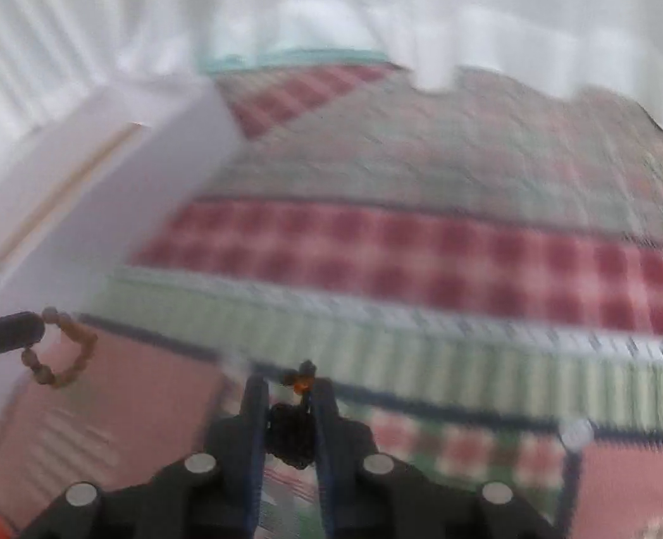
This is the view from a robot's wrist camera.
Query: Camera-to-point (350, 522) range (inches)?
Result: 2.6 inches
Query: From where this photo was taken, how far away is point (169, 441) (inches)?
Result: 9.7 inches
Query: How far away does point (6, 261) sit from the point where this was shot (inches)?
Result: 17.5 inches
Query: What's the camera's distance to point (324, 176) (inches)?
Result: 14.8 inches
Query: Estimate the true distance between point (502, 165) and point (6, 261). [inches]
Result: 26.6 inches
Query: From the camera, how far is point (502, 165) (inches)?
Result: 13.3 inches
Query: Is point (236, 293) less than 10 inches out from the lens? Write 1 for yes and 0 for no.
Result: 0
